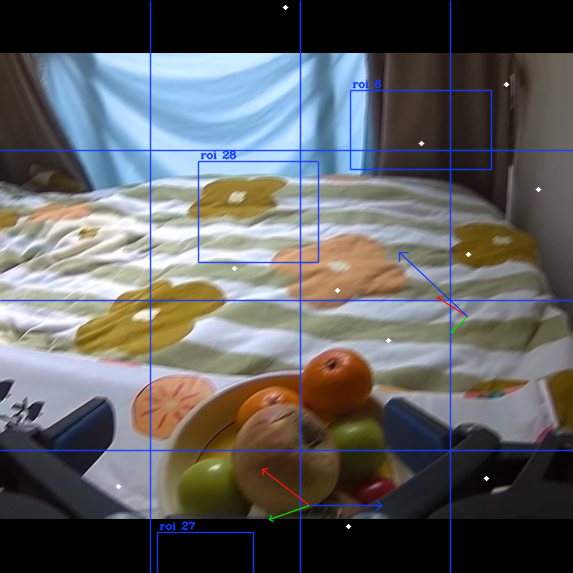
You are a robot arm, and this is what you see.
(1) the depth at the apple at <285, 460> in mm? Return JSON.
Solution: {"result_mm": 233}
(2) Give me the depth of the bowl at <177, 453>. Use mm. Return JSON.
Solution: {"result_mm": 308}
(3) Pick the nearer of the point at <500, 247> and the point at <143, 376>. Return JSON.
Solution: {"result": "point at <143, 376>"}
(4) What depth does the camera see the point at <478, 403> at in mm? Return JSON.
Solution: {"result_mm": 365}
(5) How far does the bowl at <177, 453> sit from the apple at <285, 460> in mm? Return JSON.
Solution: {"result_mm": 118}
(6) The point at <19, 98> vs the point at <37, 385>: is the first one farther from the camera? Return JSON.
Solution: {"result": true}
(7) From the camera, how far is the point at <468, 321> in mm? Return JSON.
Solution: {"result_mm": 727}
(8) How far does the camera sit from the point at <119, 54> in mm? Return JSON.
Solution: {"result_mm": 1384}
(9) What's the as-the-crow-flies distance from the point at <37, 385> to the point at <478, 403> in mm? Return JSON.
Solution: {"result_mm": 472}
